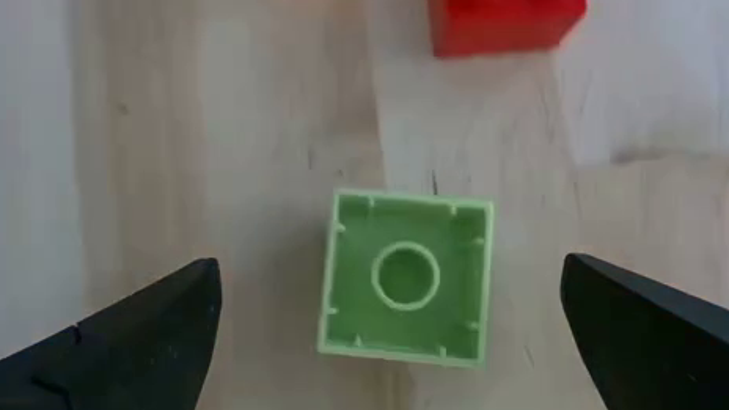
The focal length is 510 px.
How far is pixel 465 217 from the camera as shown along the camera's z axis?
0.340ft

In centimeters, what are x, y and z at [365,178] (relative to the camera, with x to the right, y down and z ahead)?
(0.0, -0.7, 12.7)

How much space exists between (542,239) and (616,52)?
0.174 ft

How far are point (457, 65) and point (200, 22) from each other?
0.224 feet

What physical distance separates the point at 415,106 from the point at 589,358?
7.0 centimetres

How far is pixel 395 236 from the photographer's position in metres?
0.105

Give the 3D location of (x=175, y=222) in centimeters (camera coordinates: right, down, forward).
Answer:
(-4.7, 0.4, 12.5)

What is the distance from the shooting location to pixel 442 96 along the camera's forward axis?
13.0cm

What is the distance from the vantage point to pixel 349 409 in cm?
11.8

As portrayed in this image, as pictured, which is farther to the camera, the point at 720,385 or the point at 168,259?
the point at 168,259

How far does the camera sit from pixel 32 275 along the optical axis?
0.403ft

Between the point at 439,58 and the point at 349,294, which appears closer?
the point at 349,294

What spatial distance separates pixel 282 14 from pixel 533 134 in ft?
0.236

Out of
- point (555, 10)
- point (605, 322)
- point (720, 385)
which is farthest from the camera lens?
point (555, 10)

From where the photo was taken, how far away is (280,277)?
0.404ft

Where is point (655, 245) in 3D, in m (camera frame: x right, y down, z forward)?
(0.070, 0.010, 0.124)

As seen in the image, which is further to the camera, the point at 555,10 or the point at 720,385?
the point at 555,10

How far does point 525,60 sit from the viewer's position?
13.2cm

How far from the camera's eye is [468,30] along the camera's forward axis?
11.7 cm

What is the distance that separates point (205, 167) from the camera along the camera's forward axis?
0.127 metres

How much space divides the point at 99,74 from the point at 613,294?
130mm

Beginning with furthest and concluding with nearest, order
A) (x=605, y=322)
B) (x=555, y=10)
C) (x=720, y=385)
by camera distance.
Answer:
(x=555, y=10) → (x=605, y=322) → (x=720, y=385)

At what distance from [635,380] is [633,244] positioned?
0.048 m
